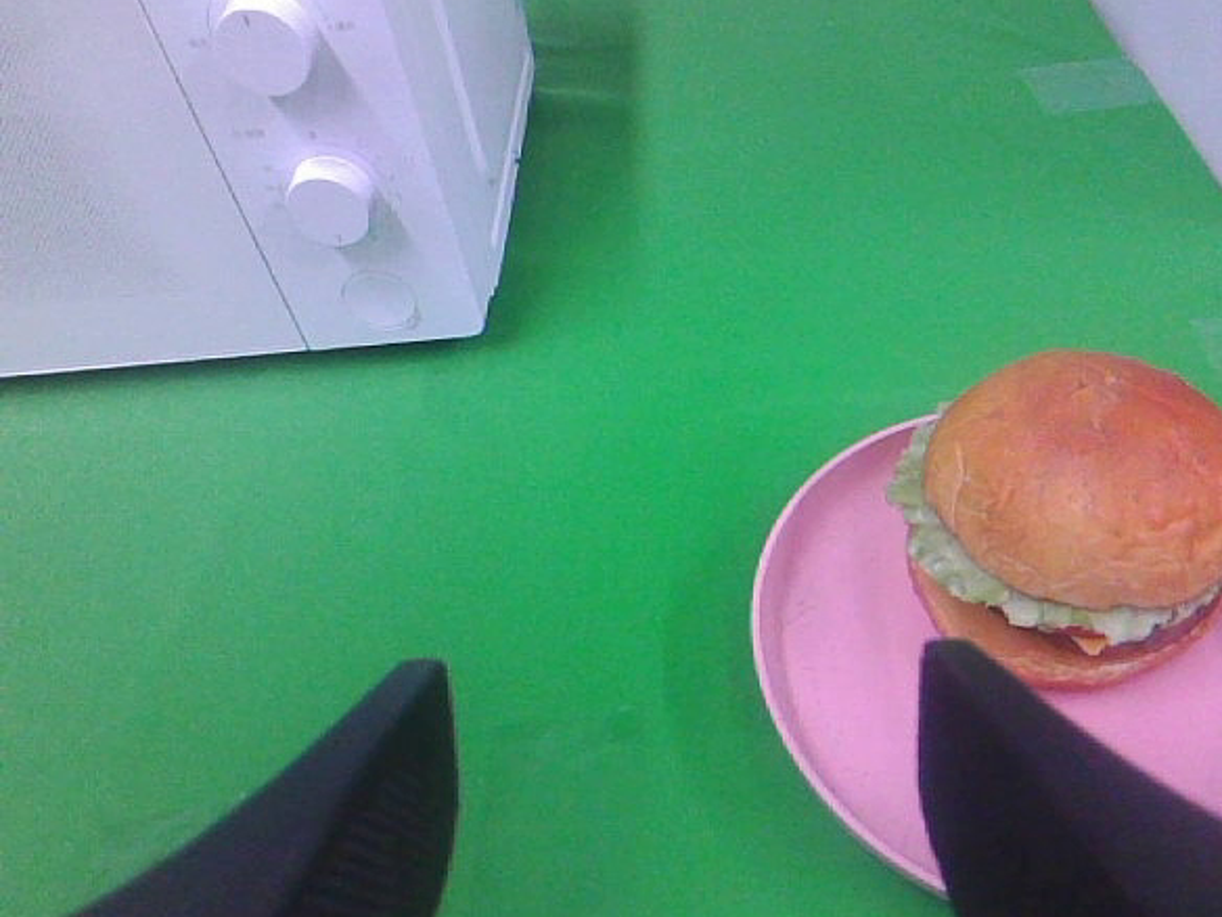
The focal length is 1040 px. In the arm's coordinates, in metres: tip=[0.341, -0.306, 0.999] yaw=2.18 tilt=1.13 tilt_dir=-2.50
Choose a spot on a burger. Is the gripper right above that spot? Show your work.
Burger: pixel (1078, 511)
Spot straight below the gripper: below the image
Gap right in the image ≈ 0.126 m
Gap up in the image ≈ 0.154 m
Image right, in the arm's axes = (cos(yaw), sin(yaw)) = (cos(2.18), sin(2.18)) = (-0.572, 0.820)
Image up, in the arm's axes = (-sin(yaw), cos(yaw)) = (-0.820, -0.572)
Move = gap right × image right + gap up × image up = 0.126 × (-0.572, 0.820) + 0.154 × (-0.820, -0.572) = (-0.198, 0.015) m
New position = tip + move = (0.341, -0.306) + (-0.198, 0.015) = (0.143, -0.291) m
Length of the move = √((-0.198)² + 0.015²) = 0.199 m
Lined up (within 0.02 m)? 0.199 ≥ 0.02, so no
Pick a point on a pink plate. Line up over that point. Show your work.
Pink plate: pixel (838, 654)
Spot straight below the gripper: below the image
Gap right in the image ≈ 0.059 m
Gap up in the image ≈ 0.160 m
Image right, in the arm's axes = (cos(yaw), sin(yaw)) = (cos(2.18), sin(2.18)) = (-0.572, 0.820)
Image up, in the arm's axes = (-sin(yaw), cos(yaw)) = (-0.820, -0.572)
Move = gap right × image right + gap up × image up = 0.059 × (-0.572, 0.820) + 0.160 × (-0.820, -0.572) = (-0.165, -0.043) m
New position = tip + move = (0.341, -0.306) + (-0.165, -0.043) = (0.176, -0.349) m
Length of the move = √((-0.165)² + (-0.043)²) = 0.171 m
Lined up already (within 0.02 m)? 0.171 ≥ 0.02, so no
